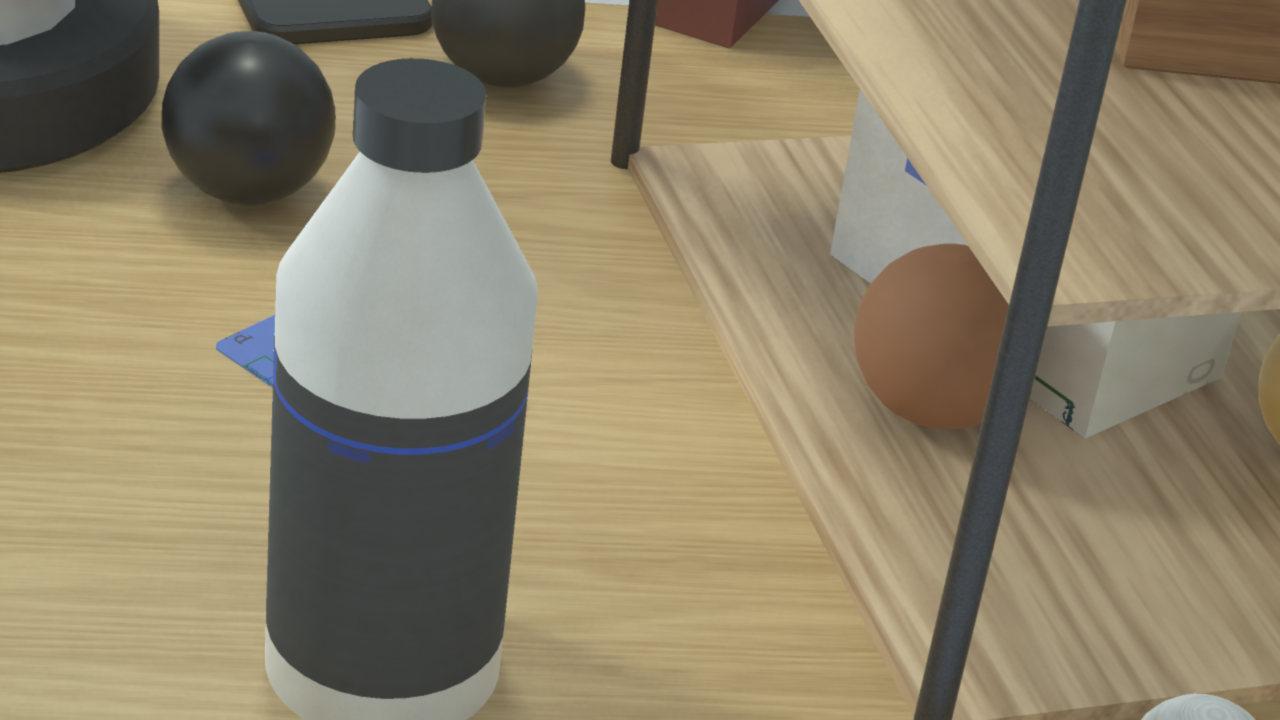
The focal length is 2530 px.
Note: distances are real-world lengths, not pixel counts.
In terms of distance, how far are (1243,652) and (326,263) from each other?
29.1cm

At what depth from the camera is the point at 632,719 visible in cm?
66.9

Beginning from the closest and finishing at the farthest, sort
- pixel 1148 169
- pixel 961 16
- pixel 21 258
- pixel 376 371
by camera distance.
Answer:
pixel 376 371, pixel 1148 169, pixel 961 16, pixel 21 258

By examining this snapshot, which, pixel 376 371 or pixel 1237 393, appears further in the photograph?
pixel 1237 393

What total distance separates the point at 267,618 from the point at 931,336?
0.216 meters

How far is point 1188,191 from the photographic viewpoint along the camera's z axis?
64.6 cm

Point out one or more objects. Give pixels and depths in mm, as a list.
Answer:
- ball (248, 118): 816 mm

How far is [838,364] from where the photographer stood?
0.804 meters

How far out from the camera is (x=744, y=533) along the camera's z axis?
2.422 feet

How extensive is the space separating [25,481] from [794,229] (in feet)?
0.928

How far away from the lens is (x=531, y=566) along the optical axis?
71.6 centimetres

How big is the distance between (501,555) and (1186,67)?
0.767 feet

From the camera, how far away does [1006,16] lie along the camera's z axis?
2.352 ft

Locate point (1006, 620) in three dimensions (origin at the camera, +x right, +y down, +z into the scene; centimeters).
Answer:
(10.3, 7.3, 70.9)

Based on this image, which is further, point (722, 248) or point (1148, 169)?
point (722, 248)

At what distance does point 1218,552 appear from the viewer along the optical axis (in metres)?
0.745

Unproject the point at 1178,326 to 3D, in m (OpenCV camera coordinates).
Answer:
(0.167, -0.010, 0.785)

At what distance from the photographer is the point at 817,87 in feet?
3.171
